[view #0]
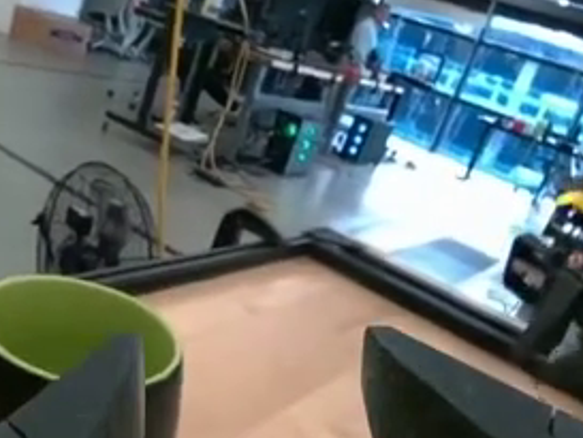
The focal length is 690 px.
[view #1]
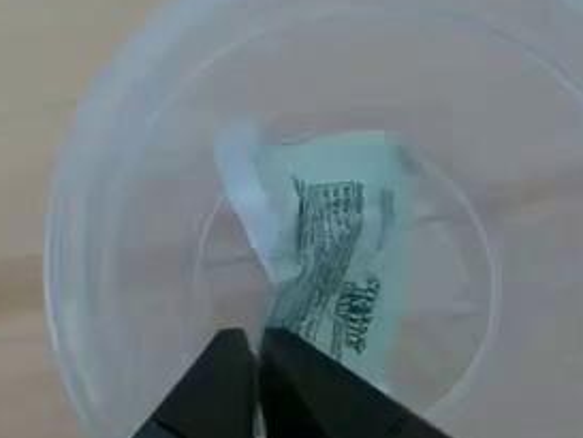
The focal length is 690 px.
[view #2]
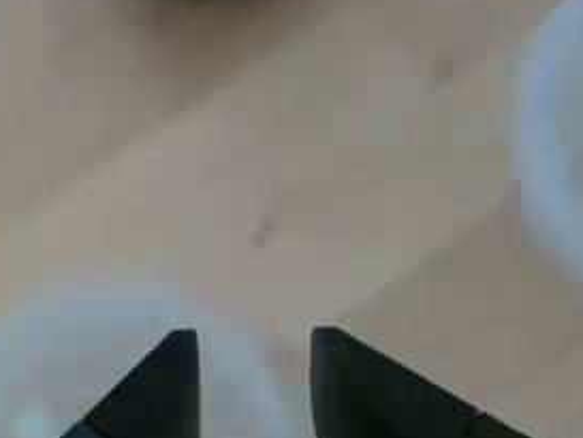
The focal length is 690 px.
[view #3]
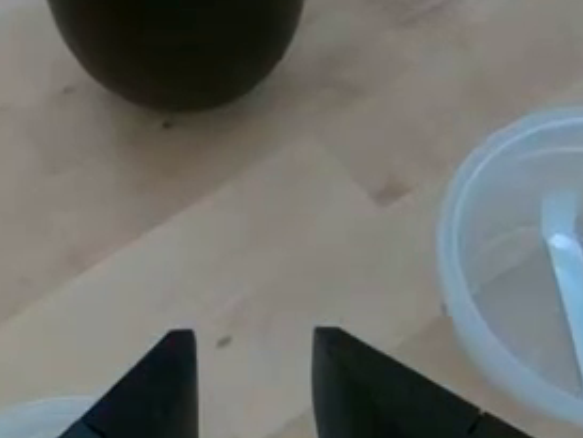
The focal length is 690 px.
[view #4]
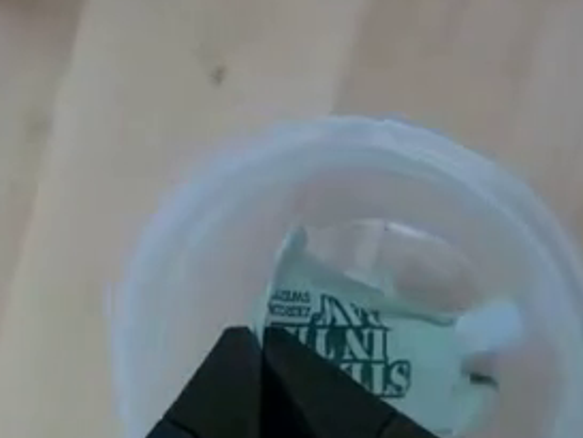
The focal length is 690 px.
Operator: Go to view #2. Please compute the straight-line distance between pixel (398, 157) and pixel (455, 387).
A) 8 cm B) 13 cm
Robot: A
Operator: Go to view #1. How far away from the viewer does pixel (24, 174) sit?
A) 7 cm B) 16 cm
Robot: B
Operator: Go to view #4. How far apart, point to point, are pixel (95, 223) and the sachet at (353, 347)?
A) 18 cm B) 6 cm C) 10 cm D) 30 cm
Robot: C
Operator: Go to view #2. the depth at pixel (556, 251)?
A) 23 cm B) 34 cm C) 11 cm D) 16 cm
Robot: A
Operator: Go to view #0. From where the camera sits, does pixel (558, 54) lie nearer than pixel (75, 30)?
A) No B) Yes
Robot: B
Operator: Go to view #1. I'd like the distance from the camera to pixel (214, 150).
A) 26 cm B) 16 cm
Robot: B
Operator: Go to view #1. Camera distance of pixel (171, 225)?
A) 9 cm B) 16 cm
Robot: B
